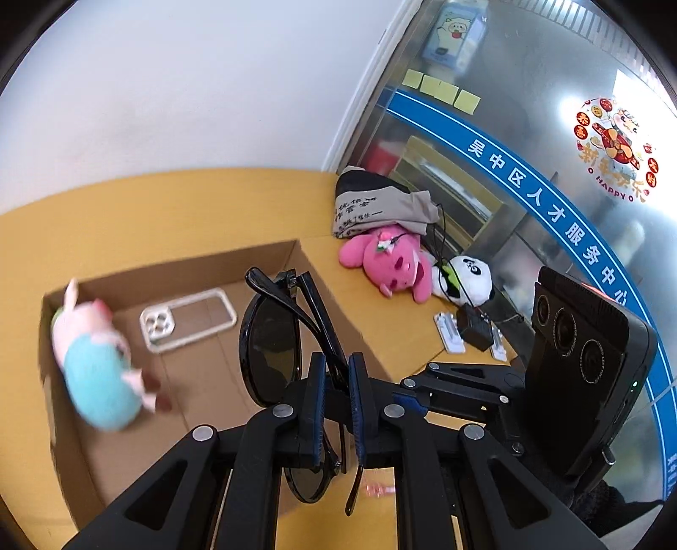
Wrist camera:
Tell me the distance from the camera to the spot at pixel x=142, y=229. 0.43 m
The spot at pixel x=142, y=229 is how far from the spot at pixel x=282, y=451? 0.57 m
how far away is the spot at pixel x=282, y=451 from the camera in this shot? 0.07 m
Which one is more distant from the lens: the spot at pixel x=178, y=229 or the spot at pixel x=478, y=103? the spot at pixel x=478, y=103
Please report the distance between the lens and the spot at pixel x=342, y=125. 0.83 m
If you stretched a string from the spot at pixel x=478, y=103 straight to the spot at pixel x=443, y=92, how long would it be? 0.14 m
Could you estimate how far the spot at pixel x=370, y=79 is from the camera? 0.70 m
